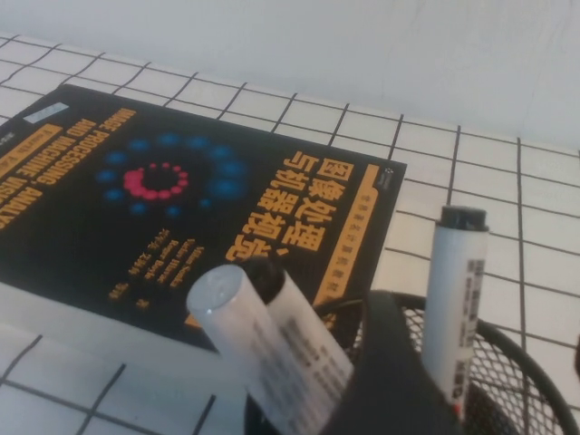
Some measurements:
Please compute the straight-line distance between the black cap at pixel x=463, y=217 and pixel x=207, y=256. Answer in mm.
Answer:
163
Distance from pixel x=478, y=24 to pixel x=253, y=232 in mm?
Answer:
252
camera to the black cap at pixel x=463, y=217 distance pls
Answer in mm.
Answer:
159
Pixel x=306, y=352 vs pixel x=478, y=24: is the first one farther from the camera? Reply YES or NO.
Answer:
NO
